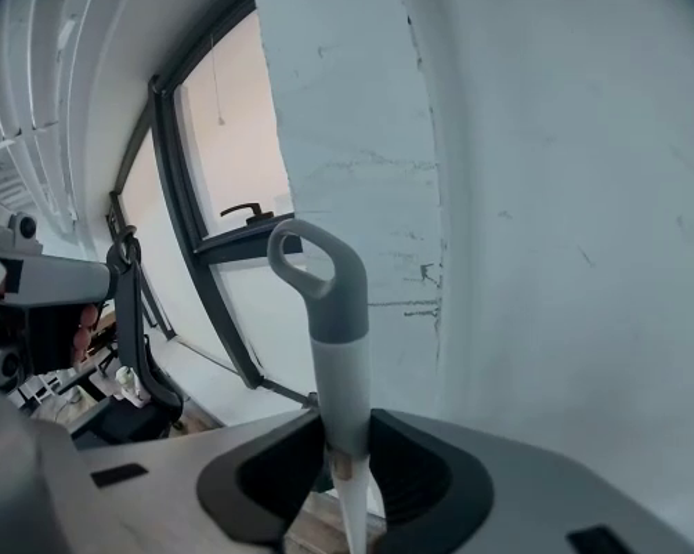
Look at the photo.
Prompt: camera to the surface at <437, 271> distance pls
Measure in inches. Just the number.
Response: 5.0

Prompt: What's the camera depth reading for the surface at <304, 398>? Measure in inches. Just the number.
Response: 37.4

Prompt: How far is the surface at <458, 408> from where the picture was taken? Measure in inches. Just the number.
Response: 7.9

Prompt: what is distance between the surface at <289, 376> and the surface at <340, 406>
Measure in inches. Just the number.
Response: 40.4

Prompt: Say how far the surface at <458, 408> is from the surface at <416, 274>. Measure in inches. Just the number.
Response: 7.5

